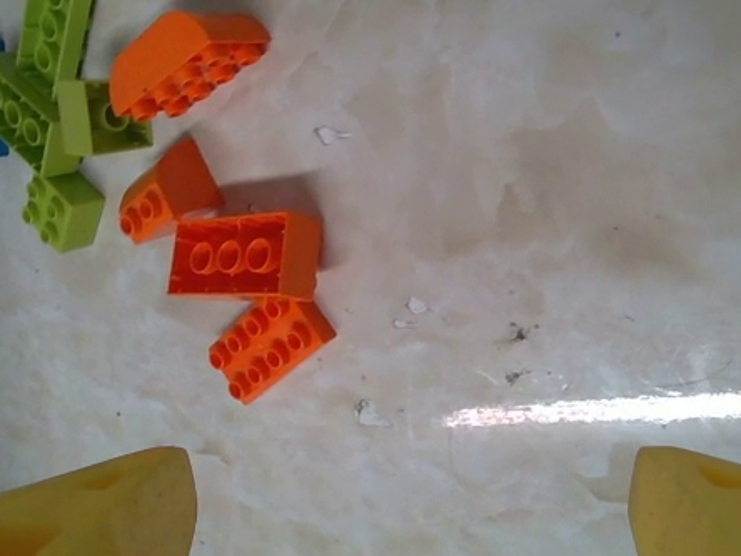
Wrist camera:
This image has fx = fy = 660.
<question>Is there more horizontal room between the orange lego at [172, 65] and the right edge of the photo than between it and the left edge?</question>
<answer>Yes</answer>
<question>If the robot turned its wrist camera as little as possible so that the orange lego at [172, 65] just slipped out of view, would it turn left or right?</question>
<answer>Right</answer>
